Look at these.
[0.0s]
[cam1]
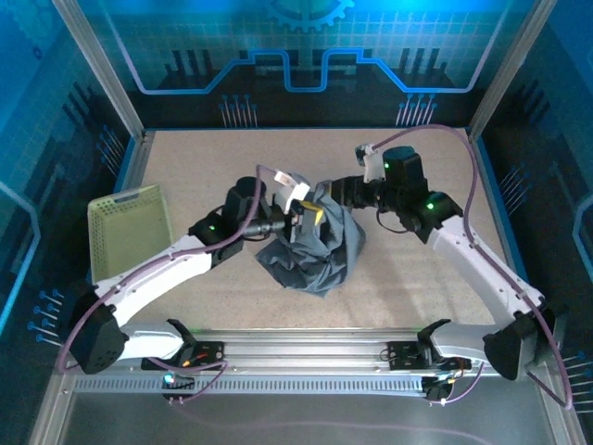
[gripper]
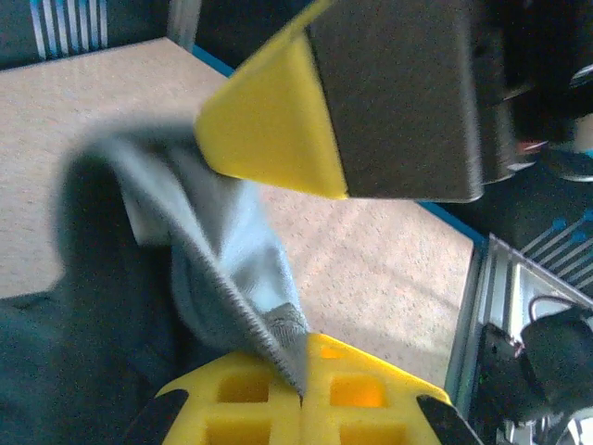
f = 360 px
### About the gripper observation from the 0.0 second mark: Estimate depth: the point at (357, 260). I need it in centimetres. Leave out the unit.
49.6

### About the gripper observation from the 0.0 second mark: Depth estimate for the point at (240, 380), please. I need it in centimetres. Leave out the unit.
7.1

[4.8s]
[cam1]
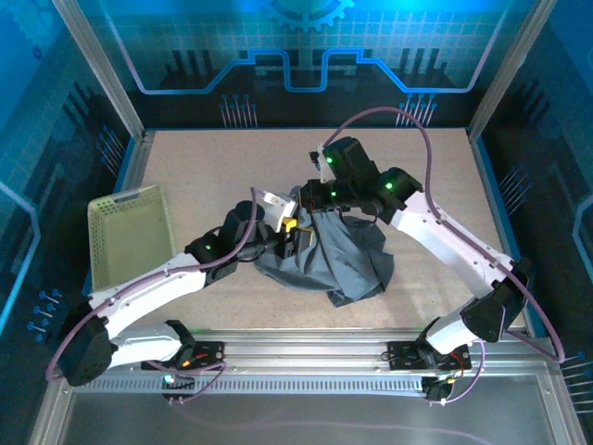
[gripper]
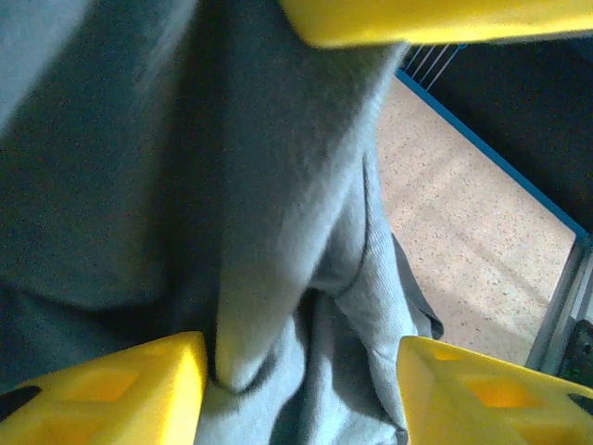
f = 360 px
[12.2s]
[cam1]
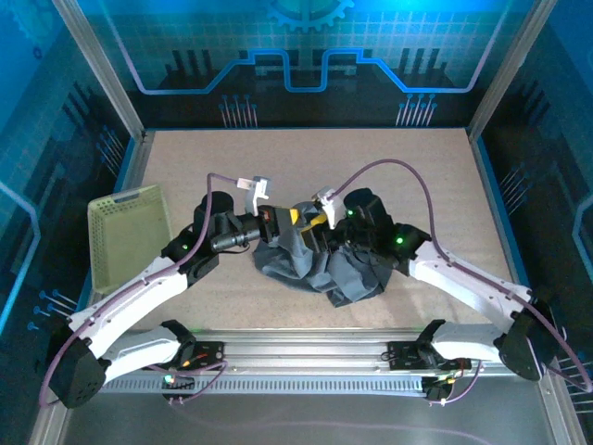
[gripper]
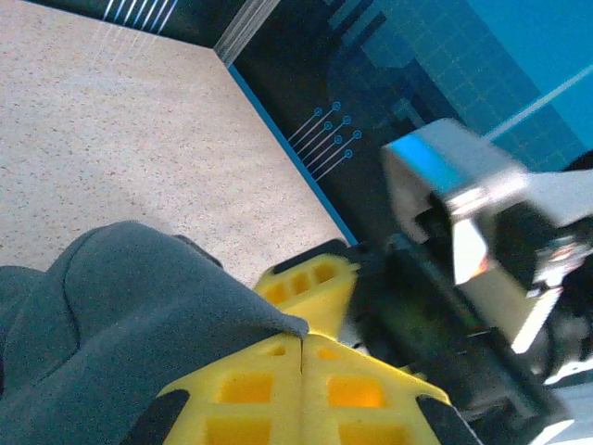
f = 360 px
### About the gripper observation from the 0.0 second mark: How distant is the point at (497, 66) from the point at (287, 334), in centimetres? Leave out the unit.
7.8

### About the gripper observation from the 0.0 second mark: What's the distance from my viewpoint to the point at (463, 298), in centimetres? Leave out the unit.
52.9

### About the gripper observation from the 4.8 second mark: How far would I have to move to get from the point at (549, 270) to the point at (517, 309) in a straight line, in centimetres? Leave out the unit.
11.0

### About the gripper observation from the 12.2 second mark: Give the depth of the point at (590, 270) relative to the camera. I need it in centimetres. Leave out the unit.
15.2

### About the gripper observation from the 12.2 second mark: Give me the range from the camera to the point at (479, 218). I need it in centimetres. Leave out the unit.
10.1

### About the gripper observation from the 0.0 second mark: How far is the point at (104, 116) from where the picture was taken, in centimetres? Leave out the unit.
50.3

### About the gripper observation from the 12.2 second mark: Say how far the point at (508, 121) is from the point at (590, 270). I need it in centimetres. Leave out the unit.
53.1

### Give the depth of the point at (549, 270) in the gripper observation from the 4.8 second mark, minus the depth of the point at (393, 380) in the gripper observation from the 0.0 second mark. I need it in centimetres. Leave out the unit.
41.2

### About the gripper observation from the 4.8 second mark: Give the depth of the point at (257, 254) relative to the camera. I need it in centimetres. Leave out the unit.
6.9

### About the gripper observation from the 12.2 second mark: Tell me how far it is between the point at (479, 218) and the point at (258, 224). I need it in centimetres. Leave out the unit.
47.2

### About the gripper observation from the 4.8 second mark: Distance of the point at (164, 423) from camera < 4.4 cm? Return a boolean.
false

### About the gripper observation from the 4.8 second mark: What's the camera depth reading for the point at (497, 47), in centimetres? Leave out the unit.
55.7

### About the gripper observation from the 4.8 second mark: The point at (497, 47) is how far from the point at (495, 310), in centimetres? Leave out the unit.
41.3

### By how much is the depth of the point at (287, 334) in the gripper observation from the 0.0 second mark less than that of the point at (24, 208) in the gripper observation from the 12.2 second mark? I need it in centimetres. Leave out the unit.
25.0

